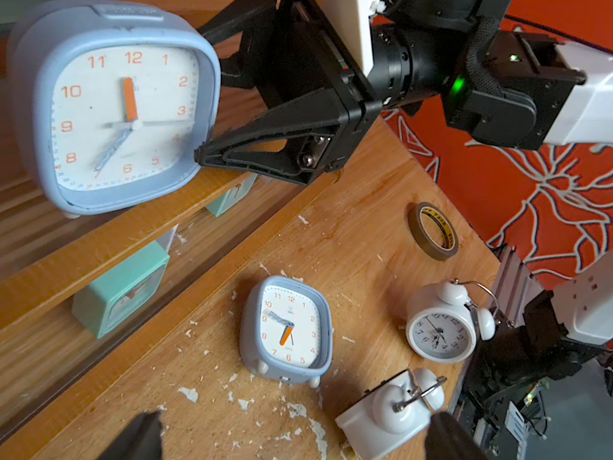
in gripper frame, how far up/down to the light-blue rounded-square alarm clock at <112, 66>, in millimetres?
It's 61mm up in the gripper's frame.
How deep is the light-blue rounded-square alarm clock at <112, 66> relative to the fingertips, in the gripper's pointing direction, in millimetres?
About 116mm, forward only.
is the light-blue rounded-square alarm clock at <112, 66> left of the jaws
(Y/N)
Y
